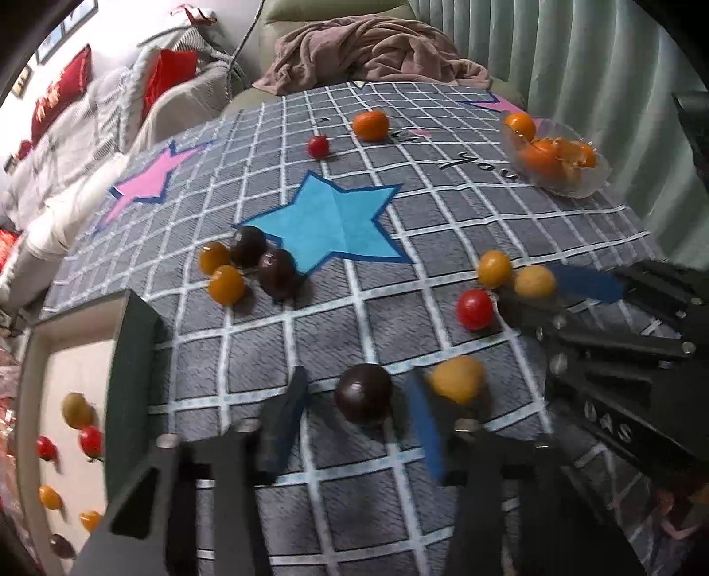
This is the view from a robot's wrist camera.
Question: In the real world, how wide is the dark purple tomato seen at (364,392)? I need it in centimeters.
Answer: around 2.4 cm

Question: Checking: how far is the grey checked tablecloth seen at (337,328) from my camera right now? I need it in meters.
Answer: around 0.143 m

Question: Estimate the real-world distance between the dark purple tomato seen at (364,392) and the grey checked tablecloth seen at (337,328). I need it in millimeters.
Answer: around 45 mm

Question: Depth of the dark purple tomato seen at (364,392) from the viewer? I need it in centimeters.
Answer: around 10.6 cm

